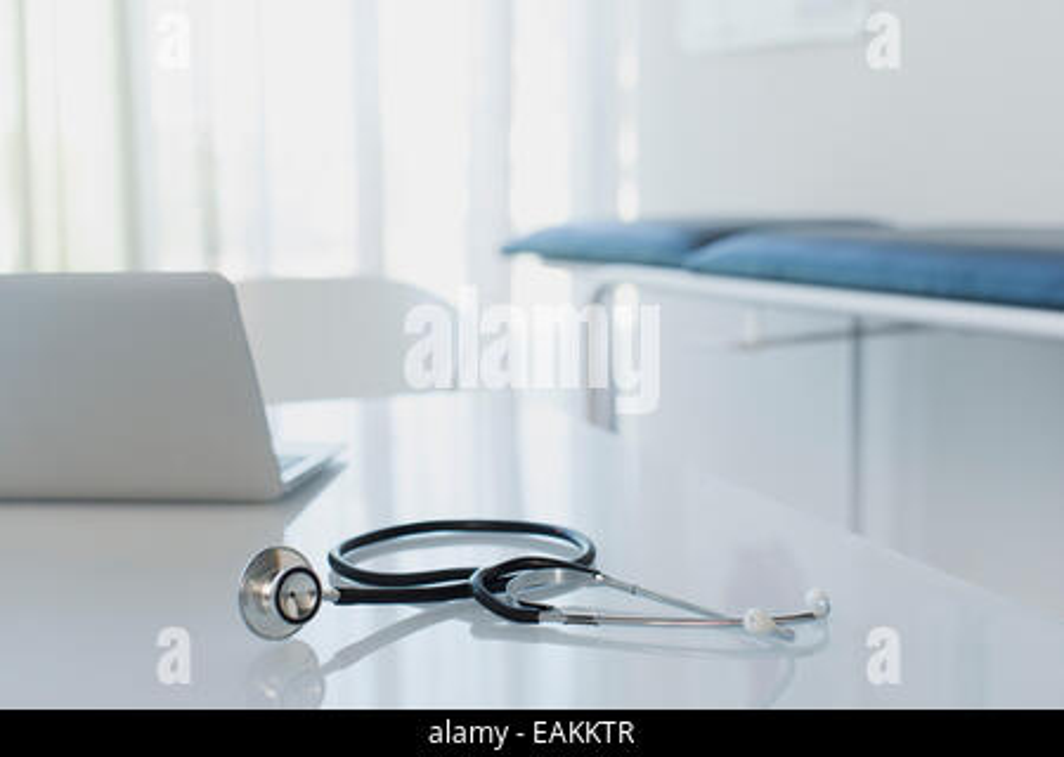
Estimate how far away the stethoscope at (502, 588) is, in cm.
59.7
